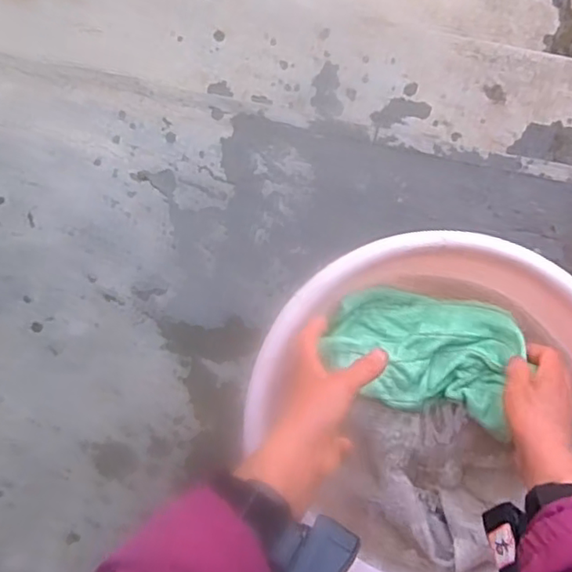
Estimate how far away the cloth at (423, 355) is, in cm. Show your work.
Edges: (341, 301), (525, 358)
True span ≈ 18.4 cm
Span in the image = √((525 − 341)² + (358 − 301)²) = 193 px
Focal length ≈ 590 px
Depth = focal length × true span / span in the image = 590 × 18.4 / 193 = 56.2 cm
